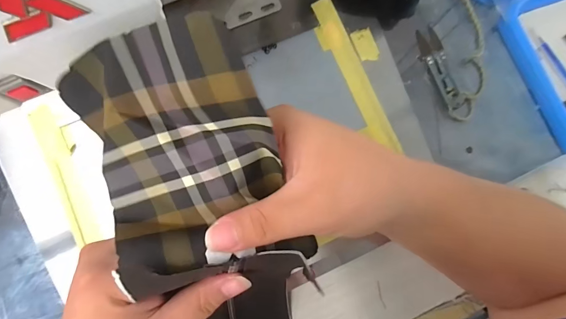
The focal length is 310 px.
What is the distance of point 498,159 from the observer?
0.36 metres

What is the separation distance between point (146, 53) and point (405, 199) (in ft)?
0.54

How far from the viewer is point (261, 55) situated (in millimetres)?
356

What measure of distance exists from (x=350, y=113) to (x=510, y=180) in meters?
0.20

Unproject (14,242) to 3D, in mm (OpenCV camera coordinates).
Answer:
(-273, 84, 310)

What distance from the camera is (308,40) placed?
363 mm

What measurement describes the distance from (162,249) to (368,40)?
1.053 feet

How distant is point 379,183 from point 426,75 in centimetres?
25.0

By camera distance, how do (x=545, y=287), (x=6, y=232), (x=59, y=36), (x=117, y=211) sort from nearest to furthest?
(x=59, y=36) < (x=117, y=211) < (x=545, y=287) < (x=6, y=232)

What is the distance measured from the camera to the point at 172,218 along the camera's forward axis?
0.18 meters

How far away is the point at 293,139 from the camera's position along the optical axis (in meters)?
0.17

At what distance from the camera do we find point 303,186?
0.17m

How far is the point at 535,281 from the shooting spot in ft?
0.82

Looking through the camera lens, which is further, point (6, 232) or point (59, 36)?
point (6, 232)

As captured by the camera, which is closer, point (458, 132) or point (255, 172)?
point (255, 172)

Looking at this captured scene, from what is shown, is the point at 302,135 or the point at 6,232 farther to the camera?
the point at 6,232

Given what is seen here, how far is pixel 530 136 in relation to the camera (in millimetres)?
367

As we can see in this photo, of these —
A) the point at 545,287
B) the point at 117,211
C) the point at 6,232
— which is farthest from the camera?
the point at 6,232

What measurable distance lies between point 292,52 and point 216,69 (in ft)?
0.79

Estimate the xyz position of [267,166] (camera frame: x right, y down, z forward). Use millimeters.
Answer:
(-9, 4, 185)

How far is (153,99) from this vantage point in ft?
0.53

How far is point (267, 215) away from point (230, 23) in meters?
0.23

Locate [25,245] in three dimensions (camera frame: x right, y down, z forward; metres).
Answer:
(-0.262, 0.087, 0.311)
